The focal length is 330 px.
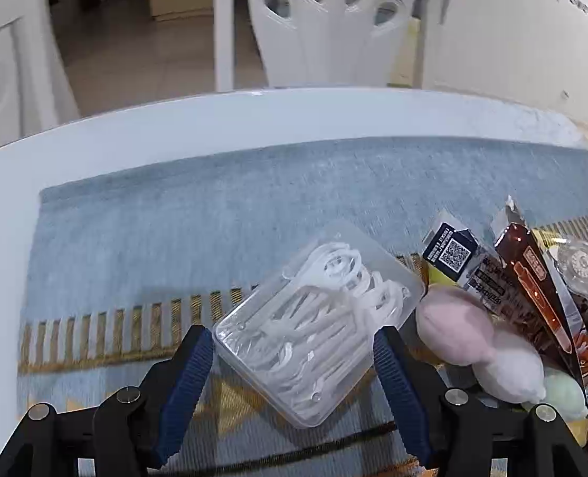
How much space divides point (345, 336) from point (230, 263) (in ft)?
0.230

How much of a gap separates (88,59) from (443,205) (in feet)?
8.739

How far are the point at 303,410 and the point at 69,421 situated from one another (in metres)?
0.099

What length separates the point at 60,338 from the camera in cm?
13.4

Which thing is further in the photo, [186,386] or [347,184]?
[347,184]

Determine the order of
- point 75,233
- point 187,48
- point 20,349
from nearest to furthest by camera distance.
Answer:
point 20,349
point 75,233
point 187,48

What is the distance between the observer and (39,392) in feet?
0.378

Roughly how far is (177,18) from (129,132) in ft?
9.626

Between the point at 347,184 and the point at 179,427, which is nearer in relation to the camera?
the point at 179,427

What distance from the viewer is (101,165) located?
205 mm

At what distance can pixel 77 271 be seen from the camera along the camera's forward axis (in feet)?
0.514

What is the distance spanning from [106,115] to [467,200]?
0.308m

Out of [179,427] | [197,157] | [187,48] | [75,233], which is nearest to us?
[179,427]

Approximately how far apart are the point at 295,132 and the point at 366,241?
0.103 metres

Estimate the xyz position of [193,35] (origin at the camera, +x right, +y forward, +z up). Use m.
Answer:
(-0.740, 2.006, 1.527)

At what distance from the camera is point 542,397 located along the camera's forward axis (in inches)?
3.99

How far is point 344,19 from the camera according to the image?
0.419 metres

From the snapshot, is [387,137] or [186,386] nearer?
[186,386]

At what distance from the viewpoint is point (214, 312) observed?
153 mm

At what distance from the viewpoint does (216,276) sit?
0.539 feet

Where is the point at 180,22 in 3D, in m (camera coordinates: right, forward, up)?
(-0.952, 2.199, 1.846)

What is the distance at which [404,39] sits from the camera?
447 millimetres

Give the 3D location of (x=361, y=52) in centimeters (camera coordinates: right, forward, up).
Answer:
(10.9, 45.4, 30.0)
